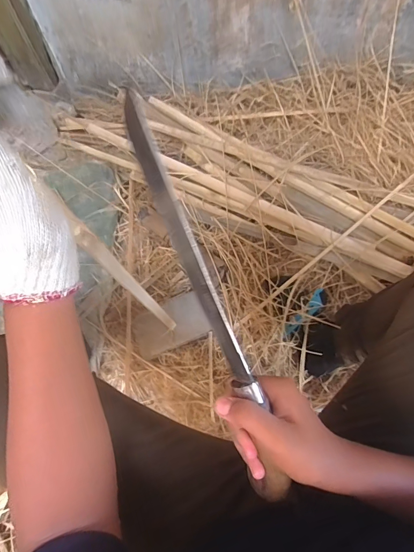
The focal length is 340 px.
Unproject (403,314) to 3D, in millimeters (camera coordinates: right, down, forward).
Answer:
(238, 49, 400)

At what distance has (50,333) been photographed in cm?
24.7

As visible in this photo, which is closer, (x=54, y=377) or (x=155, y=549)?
(x=54, y=377)

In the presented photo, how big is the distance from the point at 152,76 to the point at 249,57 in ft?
0.941

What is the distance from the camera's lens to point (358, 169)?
768mm

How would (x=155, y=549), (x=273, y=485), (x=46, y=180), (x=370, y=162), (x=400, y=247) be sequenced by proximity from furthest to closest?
(x=46, y=180), (x=370, y=162), (x=400, y=247), (x=155, y=549), (x=273, y=485)

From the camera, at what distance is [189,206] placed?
0.833m

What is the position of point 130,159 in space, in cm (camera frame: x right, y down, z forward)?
(-20.4, -30.2, 93.6)

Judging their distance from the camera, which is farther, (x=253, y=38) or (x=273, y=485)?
(x=253, y=38)

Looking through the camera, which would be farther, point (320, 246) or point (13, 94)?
point (320, 246)

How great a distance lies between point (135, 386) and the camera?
767mm

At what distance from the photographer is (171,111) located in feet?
2.834

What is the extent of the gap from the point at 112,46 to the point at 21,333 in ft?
3.175

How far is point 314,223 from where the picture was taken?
2.400ft

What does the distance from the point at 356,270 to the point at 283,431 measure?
51.7cm

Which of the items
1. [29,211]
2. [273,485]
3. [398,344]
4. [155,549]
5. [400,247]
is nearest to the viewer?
[29,211]

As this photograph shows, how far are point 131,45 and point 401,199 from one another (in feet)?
2.524

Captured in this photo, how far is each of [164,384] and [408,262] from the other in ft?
1.897

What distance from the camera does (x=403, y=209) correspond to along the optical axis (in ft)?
2.411

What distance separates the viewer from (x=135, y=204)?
892 mm

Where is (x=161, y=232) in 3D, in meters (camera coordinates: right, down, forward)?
(-0.112, -0.102, 0.854)

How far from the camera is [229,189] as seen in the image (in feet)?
2.638

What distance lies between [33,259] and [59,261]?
0.054ft
